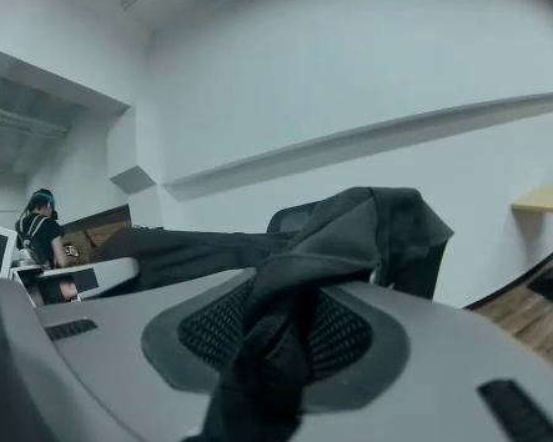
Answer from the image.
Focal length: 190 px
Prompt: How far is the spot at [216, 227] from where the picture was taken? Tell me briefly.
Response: Maybe 52.0 inches.

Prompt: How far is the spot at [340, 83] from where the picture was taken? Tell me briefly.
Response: Maybe 33.9 inches.

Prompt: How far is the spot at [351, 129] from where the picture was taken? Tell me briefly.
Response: Maybe 35.4 inches.

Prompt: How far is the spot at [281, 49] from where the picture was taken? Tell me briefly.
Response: Maybe 35.3 inches.

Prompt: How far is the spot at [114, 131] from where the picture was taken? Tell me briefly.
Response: Maybe 45.0 inches.

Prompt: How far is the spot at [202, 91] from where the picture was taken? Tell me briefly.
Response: Maybe 42.4 inches.

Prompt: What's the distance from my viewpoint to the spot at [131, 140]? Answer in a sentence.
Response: It's roughly 43.1 inches from the lens.

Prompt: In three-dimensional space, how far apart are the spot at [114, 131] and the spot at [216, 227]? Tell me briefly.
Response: 46.7 inches

